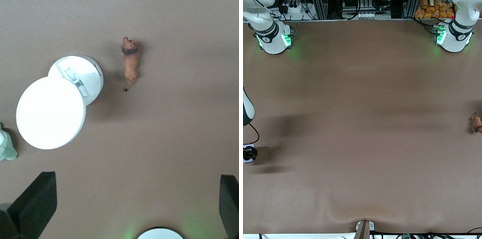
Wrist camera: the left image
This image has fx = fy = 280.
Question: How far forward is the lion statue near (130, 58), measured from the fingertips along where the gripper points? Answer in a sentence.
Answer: I'd say 42.1 cm.

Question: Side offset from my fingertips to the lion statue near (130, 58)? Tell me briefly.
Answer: Best guess: 4.2 cm left.

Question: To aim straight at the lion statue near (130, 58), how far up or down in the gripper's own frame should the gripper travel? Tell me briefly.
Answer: Looks like 8.0 cm up.

